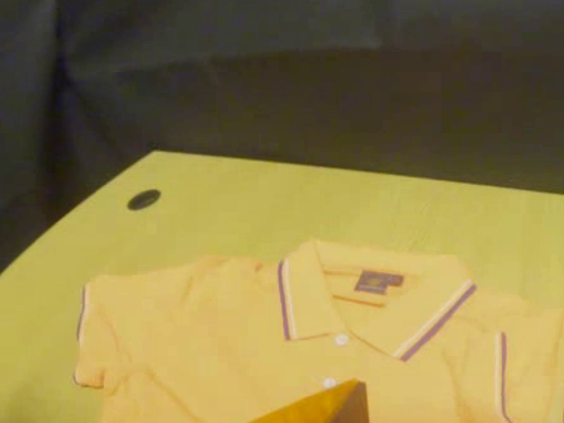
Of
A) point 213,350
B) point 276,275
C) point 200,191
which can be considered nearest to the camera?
point 213,350

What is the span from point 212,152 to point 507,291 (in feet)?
1.675

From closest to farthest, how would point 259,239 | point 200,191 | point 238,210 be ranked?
point 259,239
point 238,210
point 200,191

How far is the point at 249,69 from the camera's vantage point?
54.6 centimetres

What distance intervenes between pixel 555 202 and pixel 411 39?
0.884 ft

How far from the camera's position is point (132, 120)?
0.733 metres

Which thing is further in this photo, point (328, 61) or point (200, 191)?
point (200, 191)

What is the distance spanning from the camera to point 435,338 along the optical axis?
0.269 m

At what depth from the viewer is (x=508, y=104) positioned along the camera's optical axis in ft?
1.247

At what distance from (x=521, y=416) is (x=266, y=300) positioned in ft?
0.748

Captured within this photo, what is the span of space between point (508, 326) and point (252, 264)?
24.5 cm

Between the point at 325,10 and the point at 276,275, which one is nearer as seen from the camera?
the point at 276,275

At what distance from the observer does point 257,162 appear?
59.0 centimetres

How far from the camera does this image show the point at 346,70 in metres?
0.470

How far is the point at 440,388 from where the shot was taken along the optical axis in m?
0.235

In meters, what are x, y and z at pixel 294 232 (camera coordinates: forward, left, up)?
(0.433, -0.013, -0.025)

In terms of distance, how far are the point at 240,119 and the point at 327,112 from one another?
0.149 metres

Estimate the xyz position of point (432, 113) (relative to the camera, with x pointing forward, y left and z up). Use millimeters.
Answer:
(436, -169, 132)

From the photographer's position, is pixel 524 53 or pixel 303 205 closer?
pixel 524 53

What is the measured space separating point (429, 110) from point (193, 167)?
36.6cm

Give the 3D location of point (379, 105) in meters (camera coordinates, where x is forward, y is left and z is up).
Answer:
(0.470, -0.112, 0.146)

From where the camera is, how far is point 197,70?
0.598 m

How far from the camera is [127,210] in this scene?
1.850 feet
